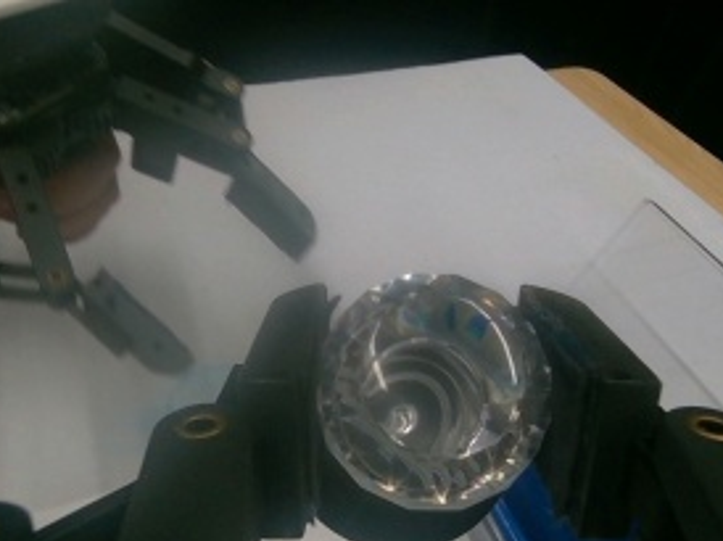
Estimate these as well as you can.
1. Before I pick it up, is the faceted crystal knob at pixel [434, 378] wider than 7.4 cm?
no
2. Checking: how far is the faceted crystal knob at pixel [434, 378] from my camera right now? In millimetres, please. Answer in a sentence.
From the viewpoint of this photo, the faceted crystal knob at pixel [434, 378] is 87 mm away.
